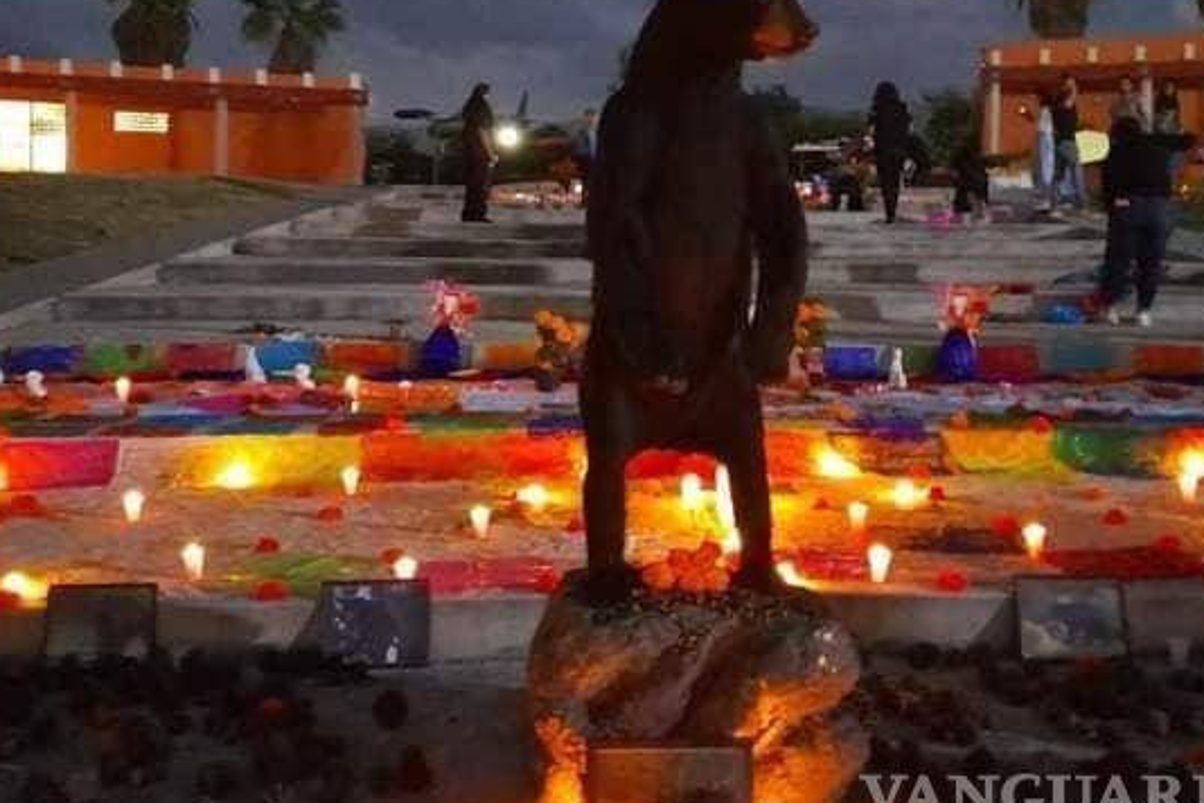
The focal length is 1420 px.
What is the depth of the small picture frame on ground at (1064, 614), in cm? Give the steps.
Endpoints: (1015, 618), (1125, 618)
True size ≈ 34.9 cm
Apparent size = 1125 - 1015 = 110 px
Distance = focal length · true size / apparent size = 1420 · 34.9 / 110 = 450.5 cm
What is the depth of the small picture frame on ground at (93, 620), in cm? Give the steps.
Endpoints: (42, 620), (159, 620)
True size ≈ 36.6 cm
Apparent size = 159 - 42 = 117 px
Distance = focal length · true size / apparent size = 1420 · 36.6 / 117 = 444.2 cm
